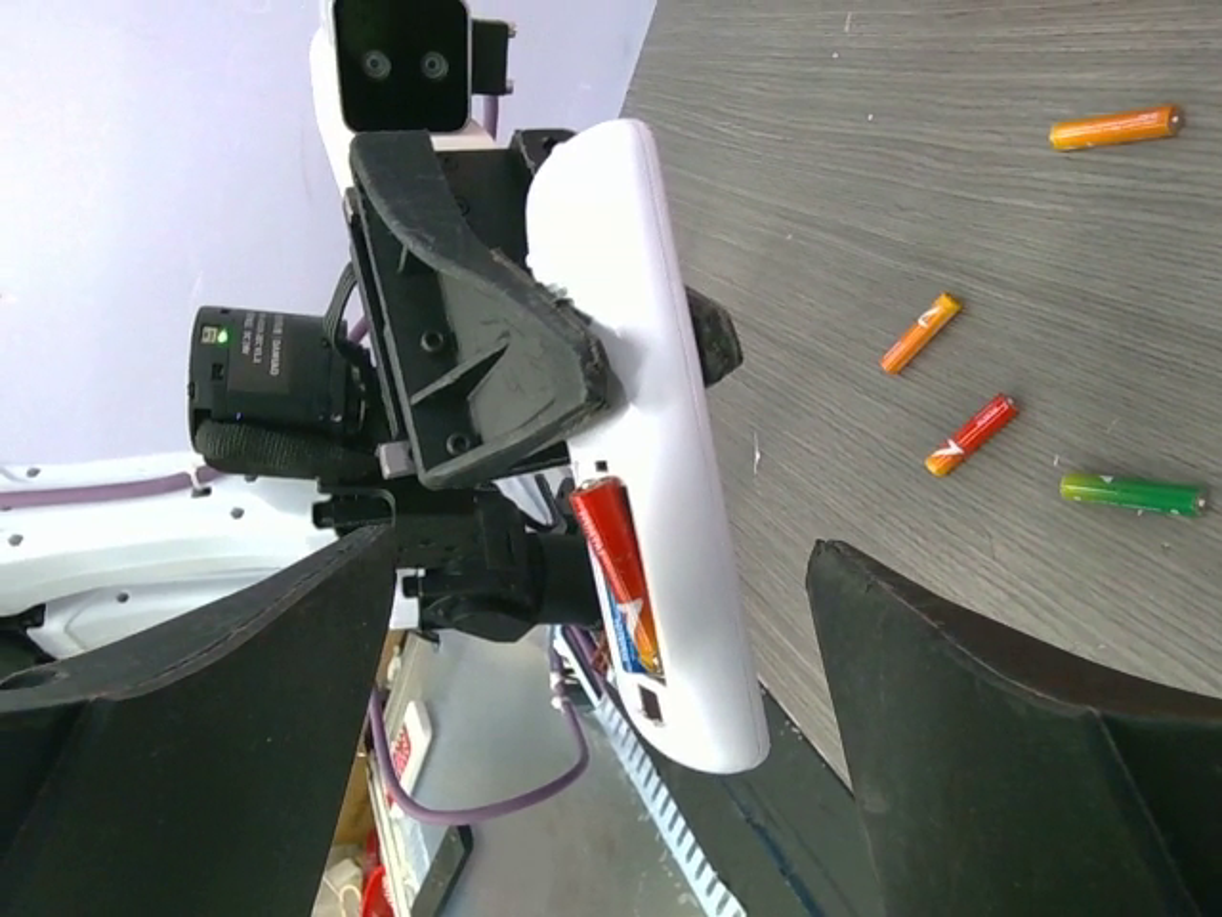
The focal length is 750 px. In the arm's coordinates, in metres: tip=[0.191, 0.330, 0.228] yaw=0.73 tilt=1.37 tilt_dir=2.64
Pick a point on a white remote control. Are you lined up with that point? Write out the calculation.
White remote control: pixel (642, 323)
Spot straight below the gripper: (1130, 612)
Gap right in the image ≈ 0.017 m (as if seen from straight overhead; perspective puts the point's pixel left of the landing spot)
Gap up in the image ≈ 0.041 m
Image right, in the arm's axes = (cos(yaw), sin(yaw)) = (cos(0.73), sin(0.73)) = (0.745, 0.667)
Image up, in the arm's axes = (-sin(yaw), cos(yaw)) = (-0.667, 0.745)
Move = gap right × image right + gap up × image up = 0.017 × (0.745, 0.667) + 0.041 × (-0.667, 0.745) = (-0.015, 0.042) m
Target = tip + move = (0.191, 0.330) + (-0.015, 0.042) = (0.176, 0.372) m
Length of the move = √((-0.015)² + 0.042²) = 0.045 m
Lined up (within 0.02 m)? 0.045 ≥ 0.02, so no
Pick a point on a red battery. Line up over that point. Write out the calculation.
Red battery: pixel (613, 564)
Spot straight below the gripper: (1130, 612)
Gap right in the image ≈ -0.008 m
Gap up in the image ≈ -0.002 m
Image right, in the arm's axes = (cos(yaw), sin(yaw)) = (cos(0.73), sin(0.73)) = (0.745, 0.667)
Image up, in the arm's axes = (-sin(yaw), cos(yaw)) = (-0.667, 0.745)
Move = gap right × image right + gap up × image up = -0.008 × (0.745, 0.667) + (-0.002) × (-0.667, 0.745) = (-0.005, -0.007) m
Target = tip + move = (0.191, 0.330) + (-0.005, -0.007) = (0.186, 0.323) m
Length of the move = √((-0.005)² + (-0.007)²) = 0.009 m
Lined up already (within 0.02 m)? 0.009 < 0.02, so yes
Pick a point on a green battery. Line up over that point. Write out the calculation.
Green battery: pixel (1131, 495)
Spot straight below the gripper: (1130, 612)
Gap right in the image ≈ 0.012 m
Gap up in the image ≈ 0.037 m
Image right, in the arm's axes = (cos(yaw), sin(yaw)) = (cos(0.73), sin(0.73)) = (0.745, 0.667)
Image up, in the arm's axes = (-sin(yaw), cos(yaw)) = (-0.667, 0.745)
Move = gap right × image right + gap up × image up = 0.012 × (0.745, 0.667) + 0.037 × (-0.667, 0.745) = (-0.016, 0.036) m
Target = tip + move = (0.191, 0.330) + (-0.016, 0.036) = (0.175, 0.366) m
Length of the move = √((-0.016)² + 0.036²) = 0.039 m
Lined up already (within 0.02 m)? 0.039 ≥ 0.02, so no
